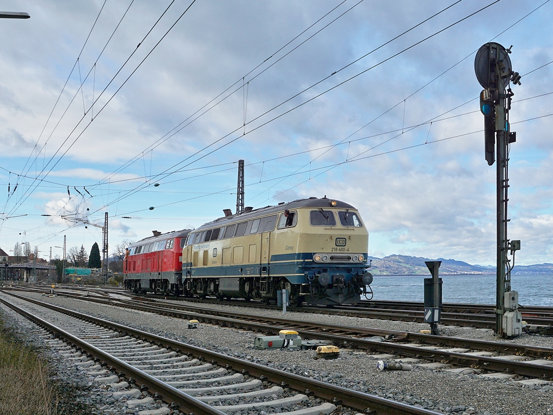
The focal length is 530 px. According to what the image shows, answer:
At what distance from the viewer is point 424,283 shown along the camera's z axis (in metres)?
12.6

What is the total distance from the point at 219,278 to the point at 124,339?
1181cm

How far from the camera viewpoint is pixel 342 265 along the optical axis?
19.1 m

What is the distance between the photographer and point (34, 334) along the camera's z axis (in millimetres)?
14504

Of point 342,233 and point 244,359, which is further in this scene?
point 342,233

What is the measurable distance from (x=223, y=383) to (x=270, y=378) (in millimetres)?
698

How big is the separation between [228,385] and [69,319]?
13232 millimetres

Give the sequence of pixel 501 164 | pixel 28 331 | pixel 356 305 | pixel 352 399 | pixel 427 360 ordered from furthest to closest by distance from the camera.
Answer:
1. pixel 356 305
2. pixel 28 331
3. pixel 501 164
4. pixel 427 360
5. pixel 352 399

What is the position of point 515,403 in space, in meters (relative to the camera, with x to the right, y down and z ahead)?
(2.76, 2.26, 6.03)

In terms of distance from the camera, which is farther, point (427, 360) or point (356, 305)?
point (356, 305)

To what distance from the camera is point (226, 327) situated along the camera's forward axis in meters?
14.8

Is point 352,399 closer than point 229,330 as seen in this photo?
Yes

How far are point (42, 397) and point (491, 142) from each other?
10.4m

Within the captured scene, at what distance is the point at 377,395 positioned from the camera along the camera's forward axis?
6.48m

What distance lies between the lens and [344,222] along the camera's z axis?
19.6 metres

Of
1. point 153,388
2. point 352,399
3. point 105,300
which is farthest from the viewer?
point 105,300

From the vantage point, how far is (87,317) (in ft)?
59.2

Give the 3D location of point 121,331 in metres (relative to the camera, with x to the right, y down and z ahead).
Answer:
(-3.95, 3.19, 13.87)

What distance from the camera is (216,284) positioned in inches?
1002

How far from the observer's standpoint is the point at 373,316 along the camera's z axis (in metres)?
16.0

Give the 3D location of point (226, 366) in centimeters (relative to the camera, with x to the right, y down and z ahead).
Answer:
(-78, 250, 844)

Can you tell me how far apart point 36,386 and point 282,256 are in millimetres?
12700

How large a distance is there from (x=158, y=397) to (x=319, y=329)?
7.07 m
